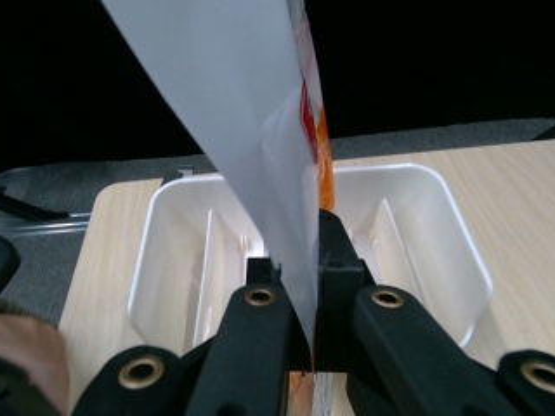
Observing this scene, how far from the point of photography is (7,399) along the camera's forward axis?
139 millimetres

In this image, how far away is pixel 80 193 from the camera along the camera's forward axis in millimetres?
1328

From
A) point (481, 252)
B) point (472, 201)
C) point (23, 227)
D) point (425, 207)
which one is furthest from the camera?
point (23, 227)

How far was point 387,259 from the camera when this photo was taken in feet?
1.081

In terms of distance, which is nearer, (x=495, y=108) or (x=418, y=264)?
(x=418, y=264)

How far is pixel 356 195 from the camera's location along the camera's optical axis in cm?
33.4

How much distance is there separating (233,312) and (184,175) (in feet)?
1.350

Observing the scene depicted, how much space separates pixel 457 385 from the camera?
5.1cm

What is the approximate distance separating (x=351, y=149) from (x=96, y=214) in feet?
3.202

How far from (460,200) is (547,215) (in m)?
0.083

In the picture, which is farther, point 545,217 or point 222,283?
point 545,217

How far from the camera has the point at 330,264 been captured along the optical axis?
80mm

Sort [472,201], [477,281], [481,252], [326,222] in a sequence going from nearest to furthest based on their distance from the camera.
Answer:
[326,222] < [477,281] < [481,252] < [472,201]

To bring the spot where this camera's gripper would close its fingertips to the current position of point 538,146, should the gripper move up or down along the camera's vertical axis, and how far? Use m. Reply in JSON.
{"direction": "up", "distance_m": 0.081}

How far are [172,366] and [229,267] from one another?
296 mm

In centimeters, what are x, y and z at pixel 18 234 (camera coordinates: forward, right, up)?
(121.4, -86.3, -8.9)

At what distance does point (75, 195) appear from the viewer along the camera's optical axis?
52.14 inches

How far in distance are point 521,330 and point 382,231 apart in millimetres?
136

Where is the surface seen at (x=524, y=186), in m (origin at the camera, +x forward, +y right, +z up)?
(0.424, 0.272, 0.024)

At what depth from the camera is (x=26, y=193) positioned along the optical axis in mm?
1330

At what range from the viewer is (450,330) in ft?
0.913

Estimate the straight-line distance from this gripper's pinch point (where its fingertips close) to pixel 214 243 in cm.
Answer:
21.8

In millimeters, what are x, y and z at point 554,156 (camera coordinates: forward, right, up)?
(454, 325, 60)

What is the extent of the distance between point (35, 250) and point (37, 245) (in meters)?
0.020

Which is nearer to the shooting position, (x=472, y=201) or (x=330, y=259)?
(x=330, y=259)

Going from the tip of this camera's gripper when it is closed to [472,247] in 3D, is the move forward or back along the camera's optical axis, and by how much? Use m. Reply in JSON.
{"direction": "forward", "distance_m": 0.150}

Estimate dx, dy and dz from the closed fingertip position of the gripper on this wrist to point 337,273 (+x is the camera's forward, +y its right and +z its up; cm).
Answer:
(-3.5, 0.8, -0.7)
